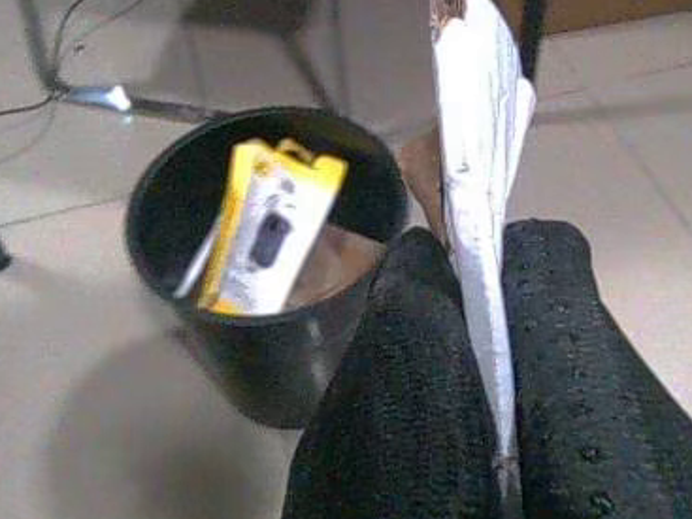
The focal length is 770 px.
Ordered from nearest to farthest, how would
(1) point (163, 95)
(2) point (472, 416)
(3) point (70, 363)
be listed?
(2) point (472, 416) < (3) point (70, 363) < (1) point (163, 95)

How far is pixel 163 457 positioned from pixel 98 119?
553 millimetres

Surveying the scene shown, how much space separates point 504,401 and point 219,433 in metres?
0.845

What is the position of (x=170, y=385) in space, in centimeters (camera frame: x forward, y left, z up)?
(91.3, 20.0, -14.4)

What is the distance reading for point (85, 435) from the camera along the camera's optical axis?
2.904 ft

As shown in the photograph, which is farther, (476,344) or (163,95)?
(163,95)

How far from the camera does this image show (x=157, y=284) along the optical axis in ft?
2.248

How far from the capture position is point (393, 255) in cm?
8.7

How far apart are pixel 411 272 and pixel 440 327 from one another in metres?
0.010

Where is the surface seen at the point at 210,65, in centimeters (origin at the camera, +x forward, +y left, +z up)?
(123.8, 21.8, 31.3)

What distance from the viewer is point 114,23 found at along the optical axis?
4.307 feet

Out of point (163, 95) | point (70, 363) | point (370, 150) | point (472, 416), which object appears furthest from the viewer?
point (163, 95)

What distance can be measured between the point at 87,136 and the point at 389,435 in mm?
1173

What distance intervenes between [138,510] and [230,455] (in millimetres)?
106

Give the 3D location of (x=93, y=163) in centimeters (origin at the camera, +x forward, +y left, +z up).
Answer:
(112.1, 36.0, 13.9)

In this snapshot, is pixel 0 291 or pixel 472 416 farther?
pixel 0 291

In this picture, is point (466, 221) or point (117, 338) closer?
point (466, 221)

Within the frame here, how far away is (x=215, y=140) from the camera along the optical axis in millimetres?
787

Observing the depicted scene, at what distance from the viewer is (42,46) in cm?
113.4

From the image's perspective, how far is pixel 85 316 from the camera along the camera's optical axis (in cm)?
97.2

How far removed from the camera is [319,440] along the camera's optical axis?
2.59 inches

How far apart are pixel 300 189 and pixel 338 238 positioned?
68 mm

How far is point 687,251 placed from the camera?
971mm
